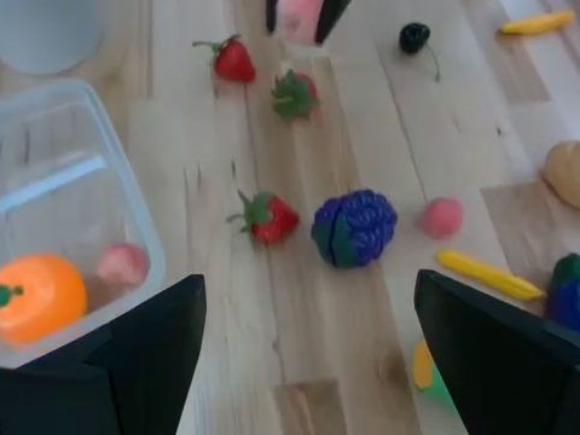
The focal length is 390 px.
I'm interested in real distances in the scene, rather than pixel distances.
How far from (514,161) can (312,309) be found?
19.8 cm

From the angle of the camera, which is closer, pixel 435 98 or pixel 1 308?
pixel 1 308

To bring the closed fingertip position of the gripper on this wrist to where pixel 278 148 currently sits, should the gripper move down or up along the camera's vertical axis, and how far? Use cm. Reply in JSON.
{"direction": "up", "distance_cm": 7.4}

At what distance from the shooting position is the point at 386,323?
10.01 inches

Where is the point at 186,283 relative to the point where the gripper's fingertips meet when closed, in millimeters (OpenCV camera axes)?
(-32, -4, -12)

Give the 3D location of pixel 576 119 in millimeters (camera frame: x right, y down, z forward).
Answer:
(235, -81, 330)

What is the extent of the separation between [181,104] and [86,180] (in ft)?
0.319

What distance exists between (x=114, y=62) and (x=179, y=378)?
333mm

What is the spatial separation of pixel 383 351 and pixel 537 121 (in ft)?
0.757

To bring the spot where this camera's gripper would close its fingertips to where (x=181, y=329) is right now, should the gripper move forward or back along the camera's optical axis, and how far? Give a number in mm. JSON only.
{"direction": "back", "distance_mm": 26}

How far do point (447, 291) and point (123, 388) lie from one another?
71 mm

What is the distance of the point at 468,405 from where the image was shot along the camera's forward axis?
0.278ft

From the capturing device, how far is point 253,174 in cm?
29.6

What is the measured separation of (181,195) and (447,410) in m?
0.224

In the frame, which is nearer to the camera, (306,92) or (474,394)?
(474,394)

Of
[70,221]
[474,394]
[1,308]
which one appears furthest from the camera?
[70,221]

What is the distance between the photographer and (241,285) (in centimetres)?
26.0

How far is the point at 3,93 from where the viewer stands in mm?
318

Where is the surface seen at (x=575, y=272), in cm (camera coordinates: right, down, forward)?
(17.8, 3.4, 24.9)

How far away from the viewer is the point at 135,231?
0.890ft

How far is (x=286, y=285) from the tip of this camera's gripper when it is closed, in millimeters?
154

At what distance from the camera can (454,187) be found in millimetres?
298

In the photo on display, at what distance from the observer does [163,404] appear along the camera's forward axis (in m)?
0.075

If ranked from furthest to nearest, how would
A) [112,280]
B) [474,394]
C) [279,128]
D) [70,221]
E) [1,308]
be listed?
[279,128] → [70,221] → [112,280] → [1,308] → [474,394]

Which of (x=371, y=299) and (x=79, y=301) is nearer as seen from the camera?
(x=79, y=301)

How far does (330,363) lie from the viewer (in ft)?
0.796

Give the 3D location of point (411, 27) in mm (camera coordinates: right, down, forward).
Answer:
(104, -163, 340)
